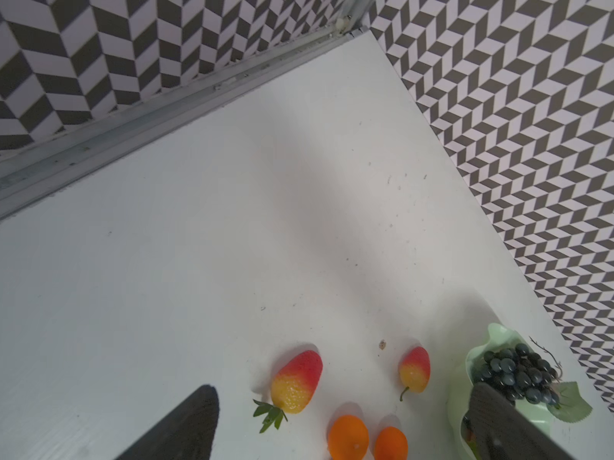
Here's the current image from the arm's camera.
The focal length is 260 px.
Which is at less depth: the pear @ (415, 369) or the mint fruit bowl @ (499, 339)?
(a) the pear
(b) the mint fruit bowl
-> a
So how far is the pear @ (415, 369) from pixel (154, 377)?
(a) 208 cm
(b) 106 cm
(c) 28 cm
(d) 54 cm
-> c
I want to know how far the loose strawberry @ (296, 381) is from the camera.
(a) 15 cm
(b) 40 cm
(c) 9 cm
(d) 25 cm
-> d
